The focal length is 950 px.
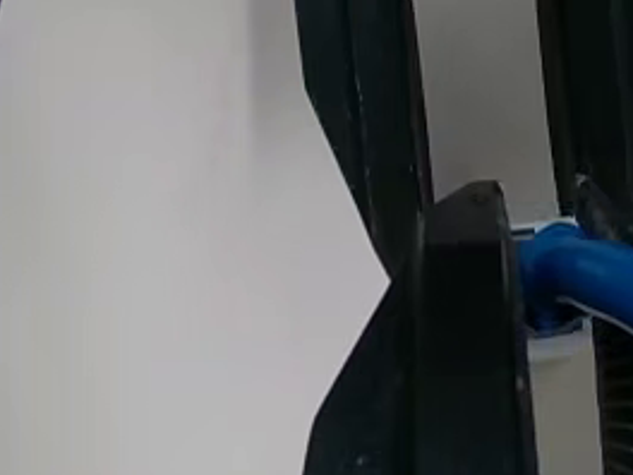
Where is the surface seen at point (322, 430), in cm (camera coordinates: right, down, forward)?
(0.1, 1.3, 6.9)

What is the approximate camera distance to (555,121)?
0.126m

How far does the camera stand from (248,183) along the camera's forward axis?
0.181m

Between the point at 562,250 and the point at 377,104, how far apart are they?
0.163 feet

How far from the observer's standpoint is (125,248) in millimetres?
182

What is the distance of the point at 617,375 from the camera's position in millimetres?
75

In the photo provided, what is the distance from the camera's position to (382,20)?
0.121 m

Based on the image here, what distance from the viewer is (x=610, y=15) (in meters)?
0.117

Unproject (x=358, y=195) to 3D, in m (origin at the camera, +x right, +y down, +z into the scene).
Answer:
(0.006, -0.006, 0.127)

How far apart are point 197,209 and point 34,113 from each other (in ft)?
0.138

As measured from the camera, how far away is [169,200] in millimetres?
184

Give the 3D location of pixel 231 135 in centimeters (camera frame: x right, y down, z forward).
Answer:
(-1.6, -2.0, 18.6)

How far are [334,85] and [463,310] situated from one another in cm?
5.9

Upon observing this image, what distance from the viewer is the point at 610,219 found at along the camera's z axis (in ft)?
0.265

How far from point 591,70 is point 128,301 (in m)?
0.096

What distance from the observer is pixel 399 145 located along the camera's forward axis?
12.4cm

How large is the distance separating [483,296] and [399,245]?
55 millimetres
